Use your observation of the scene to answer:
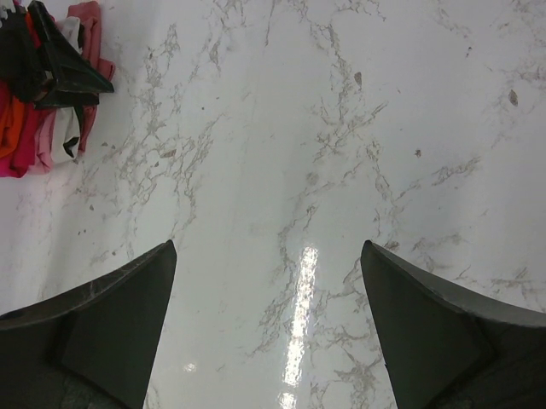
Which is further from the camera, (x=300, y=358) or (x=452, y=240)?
(x=300, y=358)

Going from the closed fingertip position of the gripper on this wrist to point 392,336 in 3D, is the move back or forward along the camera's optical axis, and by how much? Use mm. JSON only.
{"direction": "back", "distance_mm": 34}

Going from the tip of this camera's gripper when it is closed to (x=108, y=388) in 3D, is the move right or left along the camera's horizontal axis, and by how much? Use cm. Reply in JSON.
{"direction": "left", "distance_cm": 4.2}

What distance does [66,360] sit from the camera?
7.2 centimetres

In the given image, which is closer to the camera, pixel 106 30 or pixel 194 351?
pixel 194 351

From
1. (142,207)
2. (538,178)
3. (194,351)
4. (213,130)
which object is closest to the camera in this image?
(538,178)

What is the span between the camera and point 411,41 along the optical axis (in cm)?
30.3

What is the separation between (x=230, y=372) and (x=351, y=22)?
0.372m

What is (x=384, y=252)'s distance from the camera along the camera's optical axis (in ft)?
0.425

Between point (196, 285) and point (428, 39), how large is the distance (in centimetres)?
33.3

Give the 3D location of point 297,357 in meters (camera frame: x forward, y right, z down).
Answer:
(0.304, 0.024, 0.139)

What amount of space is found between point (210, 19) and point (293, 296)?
1.160 feet

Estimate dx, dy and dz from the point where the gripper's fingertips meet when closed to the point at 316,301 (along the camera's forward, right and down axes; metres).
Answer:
(0.155, 0.043, 0.067)

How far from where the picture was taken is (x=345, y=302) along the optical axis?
29.3cm

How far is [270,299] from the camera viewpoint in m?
0.325

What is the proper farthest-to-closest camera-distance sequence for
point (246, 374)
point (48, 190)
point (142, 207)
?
point (48, 190) → point (142, 207) → point (246, 374)

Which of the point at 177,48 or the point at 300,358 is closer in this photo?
the point at 300,358

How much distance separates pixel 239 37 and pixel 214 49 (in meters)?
0.036

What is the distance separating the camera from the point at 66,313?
75 mm

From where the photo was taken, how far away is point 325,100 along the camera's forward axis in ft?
1.090

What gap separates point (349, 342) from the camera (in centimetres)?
28.6

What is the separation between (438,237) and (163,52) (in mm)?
408

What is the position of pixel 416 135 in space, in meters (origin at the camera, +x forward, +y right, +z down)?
(0.289, 0.126, -0.061)

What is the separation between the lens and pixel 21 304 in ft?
1.642

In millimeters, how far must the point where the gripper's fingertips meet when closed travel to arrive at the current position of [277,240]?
182

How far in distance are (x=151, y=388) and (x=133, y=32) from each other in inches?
18.80

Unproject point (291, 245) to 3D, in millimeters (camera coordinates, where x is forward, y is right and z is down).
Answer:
(323, 19, 39)
